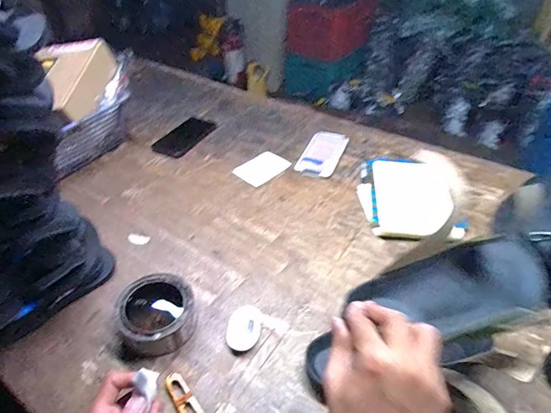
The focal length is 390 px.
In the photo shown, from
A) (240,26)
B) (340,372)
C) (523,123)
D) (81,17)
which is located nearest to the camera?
(340,372)

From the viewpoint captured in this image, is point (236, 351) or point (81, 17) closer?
point (236, 351)

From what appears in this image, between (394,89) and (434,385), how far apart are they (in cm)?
223.6

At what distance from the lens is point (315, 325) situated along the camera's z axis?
1.791 ft

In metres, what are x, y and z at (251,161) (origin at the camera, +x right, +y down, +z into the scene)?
(-0.055, -0.100, 0.852)

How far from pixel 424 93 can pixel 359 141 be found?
1502 millimetres

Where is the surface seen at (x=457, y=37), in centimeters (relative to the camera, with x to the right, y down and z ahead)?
(96.3, -89.4, 210.8)

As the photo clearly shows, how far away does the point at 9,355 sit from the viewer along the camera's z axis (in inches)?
19.59

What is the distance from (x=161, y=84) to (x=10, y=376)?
2.736 feet

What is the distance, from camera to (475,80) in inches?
81.55

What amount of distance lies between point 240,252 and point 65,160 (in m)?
0.418

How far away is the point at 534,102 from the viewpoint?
1.981 meters

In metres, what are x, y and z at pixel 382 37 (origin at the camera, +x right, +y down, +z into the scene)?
(0.613, -0.971, 2.257)

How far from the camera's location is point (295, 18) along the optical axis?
2.177 metres

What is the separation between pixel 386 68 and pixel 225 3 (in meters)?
0.997

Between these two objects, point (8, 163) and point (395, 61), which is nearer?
point (8, 163)

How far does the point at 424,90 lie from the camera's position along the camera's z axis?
2.187 meters

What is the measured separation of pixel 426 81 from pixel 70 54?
1931 millimetres

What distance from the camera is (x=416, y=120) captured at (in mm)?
2167

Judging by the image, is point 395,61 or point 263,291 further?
point 395,61

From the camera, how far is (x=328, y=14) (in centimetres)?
221.1

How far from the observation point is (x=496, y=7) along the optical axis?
2.019 metres

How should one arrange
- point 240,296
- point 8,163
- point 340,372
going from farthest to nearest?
point 240,296
point 8,163
point 340,372
